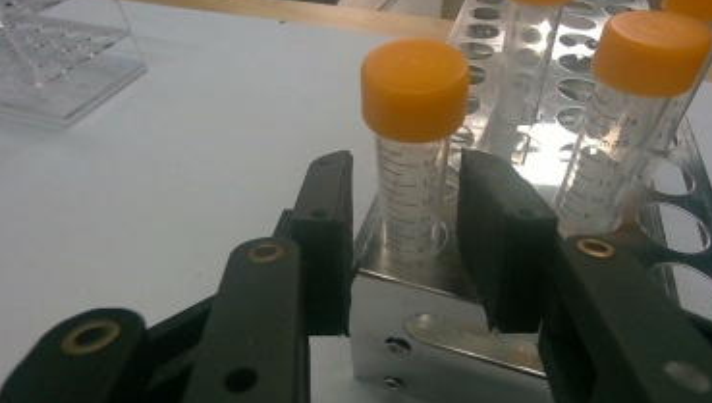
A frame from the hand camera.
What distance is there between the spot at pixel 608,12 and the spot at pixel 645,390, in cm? Close to 24.0 cm.
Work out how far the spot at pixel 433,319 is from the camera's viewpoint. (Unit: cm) It's about 11.8 cm away.
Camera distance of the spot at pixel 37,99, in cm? Its depth is about 28.3 cm.
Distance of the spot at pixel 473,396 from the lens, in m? 0.141 m from the camera.
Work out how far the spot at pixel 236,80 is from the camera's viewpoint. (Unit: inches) Approximately 12.8 in.
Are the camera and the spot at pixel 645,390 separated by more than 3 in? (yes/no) No
